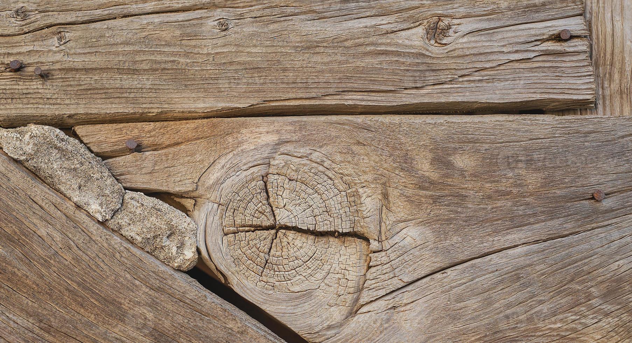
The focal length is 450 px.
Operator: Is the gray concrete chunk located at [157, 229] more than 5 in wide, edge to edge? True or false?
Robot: False
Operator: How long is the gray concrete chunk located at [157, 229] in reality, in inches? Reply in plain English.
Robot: Around 3.3 in long.
